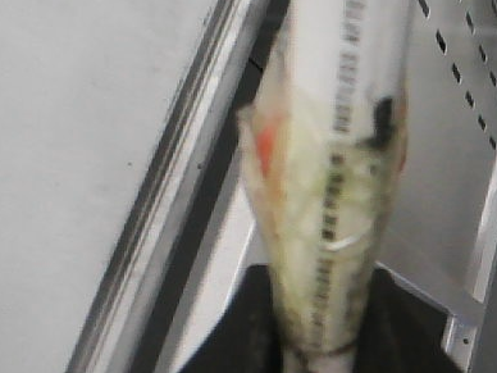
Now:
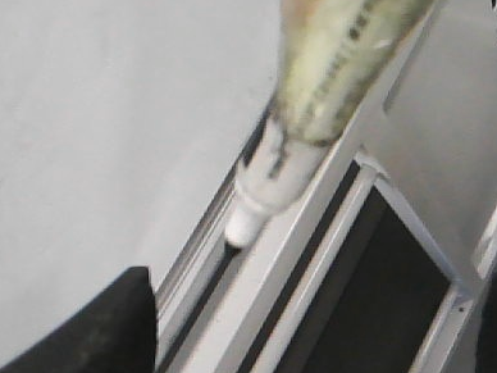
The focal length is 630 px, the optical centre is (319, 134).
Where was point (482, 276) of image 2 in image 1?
[480, 299]
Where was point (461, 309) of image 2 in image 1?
[465, 341]
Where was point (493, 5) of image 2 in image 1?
[426, 14]
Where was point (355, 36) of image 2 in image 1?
moved
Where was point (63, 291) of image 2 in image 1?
out of view
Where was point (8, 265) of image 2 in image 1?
out of view
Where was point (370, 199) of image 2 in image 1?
hidden
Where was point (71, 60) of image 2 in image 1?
out of view
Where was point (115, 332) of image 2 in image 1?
on the gripper
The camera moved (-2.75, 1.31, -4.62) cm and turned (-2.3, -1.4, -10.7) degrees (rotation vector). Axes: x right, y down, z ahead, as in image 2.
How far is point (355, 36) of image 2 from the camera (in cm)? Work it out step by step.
Match in image 1: it moved, so can't triangulate
Estimated depth ≈ 9.6 cm
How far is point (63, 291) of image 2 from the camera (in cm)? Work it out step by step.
Match in image 1: out of view, so can't triangulate
Estimated depth ≈ 18.6 cm
